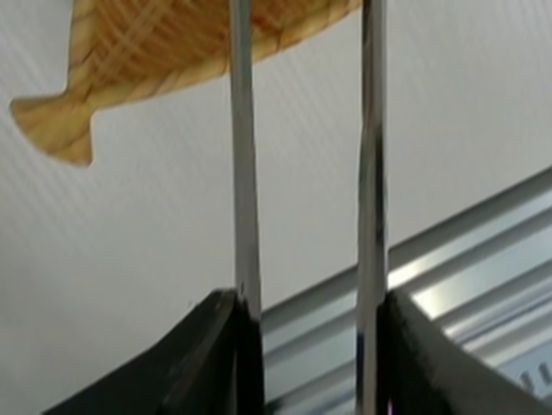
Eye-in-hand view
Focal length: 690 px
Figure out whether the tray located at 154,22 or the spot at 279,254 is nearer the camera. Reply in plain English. Going with the tray located at 154,22.
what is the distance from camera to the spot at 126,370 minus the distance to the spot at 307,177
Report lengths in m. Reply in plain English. I'd say -0.217 meters.
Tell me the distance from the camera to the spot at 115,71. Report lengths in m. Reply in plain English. It's about 0.242 meters away.
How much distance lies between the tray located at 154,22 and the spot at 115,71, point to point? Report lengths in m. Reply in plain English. 0.025 meters
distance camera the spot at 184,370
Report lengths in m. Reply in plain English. Roughly 0.099 meters.
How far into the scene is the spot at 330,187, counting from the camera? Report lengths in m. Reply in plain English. 0.320 meters.
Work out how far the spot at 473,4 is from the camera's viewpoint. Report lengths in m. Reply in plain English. 0.286 meters or so.
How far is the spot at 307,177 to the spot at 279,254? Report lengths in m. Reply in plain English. It's about 0.043 meters.
